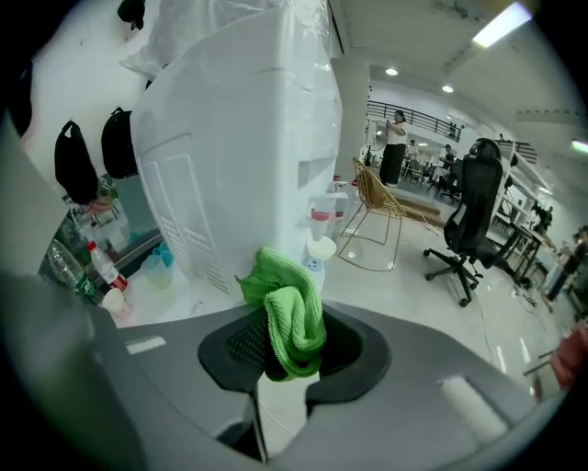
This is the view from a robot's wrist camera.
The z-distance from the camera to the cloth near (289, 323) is 80 mm.
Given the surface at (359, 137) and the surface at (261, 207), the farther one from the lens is the surface at (359, 137).
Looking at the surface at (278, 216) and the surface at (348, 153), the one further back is the surface at (348, 153).
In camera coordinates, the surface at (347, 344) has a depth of 64 mm.
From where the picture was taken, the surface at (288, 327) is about 78 mm away.
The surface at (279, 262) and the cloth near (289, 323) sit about 43 mm from each other.
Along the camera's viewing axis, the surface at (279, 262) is 103 mm out.
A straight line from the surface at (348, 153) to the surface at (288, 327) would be 1670 mm long.
